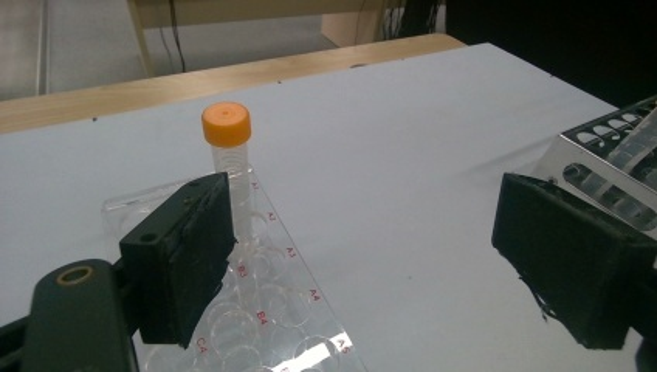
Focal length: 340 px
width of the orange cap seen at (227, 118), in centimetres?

The orange cap seen at (227, 118) is approximately 2.0 cm in width.

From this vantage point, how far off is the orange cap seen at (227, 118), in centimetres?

The orange cap seen at (227, 118) lies at roughly 14.5 cm from the camera.

